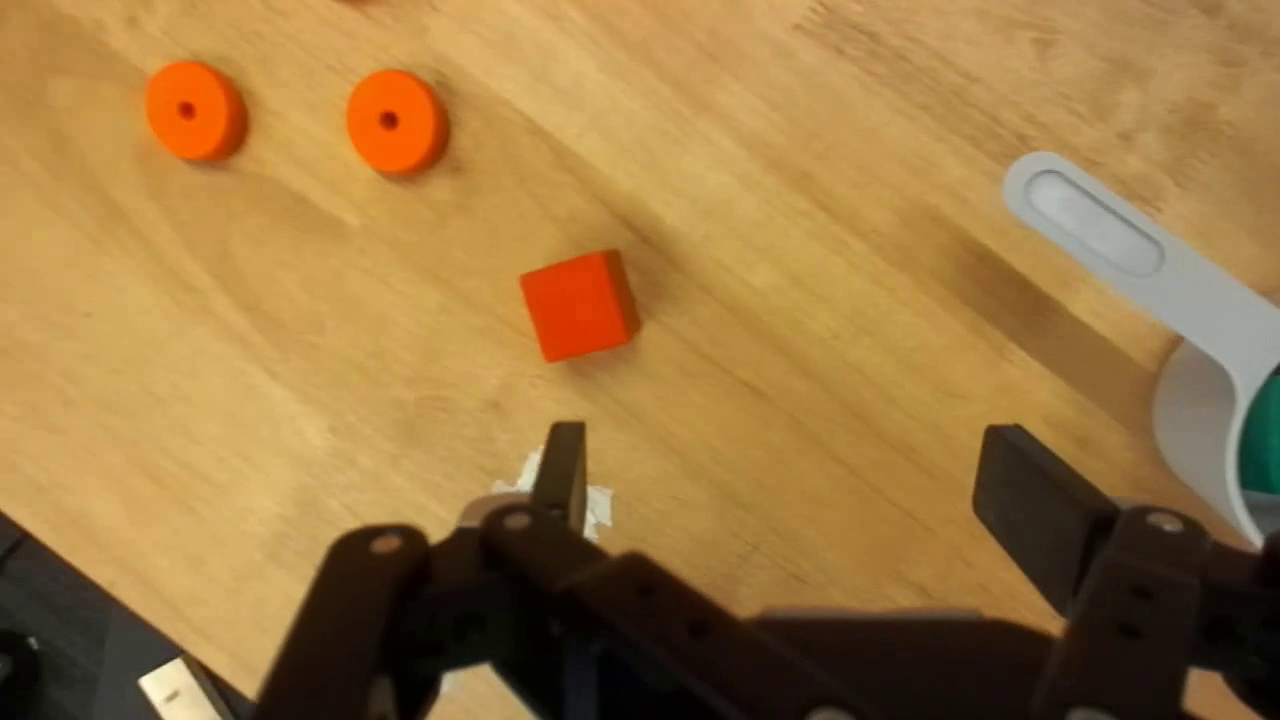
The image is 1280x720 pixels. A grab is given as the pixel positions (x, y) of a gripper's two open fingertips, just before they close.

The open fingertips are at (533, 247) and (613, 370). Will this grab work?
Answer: Yes

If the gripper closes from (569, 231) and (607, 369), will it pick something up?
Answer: Yes

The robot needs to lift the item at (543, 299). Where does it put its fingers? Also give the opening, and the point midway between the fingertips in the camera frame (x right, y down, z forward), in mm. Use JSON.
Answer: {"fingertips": [[521, 320], [658, 281]], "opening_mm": 55, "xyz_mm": [-21, -24, 275]}

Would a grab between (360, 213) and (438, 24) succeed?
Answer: Yes

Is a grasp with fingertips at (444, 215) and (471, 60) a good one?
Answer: No

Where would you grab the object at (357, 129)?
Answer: [[388, 200], [414, 46]]

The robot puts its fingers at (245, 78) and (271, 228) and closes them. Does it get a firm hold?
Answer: No

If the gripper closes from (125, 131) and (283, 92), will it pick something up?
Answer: Yes

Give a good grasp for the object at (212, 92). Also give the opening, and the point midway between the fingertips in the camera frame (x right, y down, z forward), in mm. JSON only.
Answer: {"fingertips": [[199, 187], [205, 37]], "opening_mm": 57, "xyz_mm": [-173, -99, 289]}

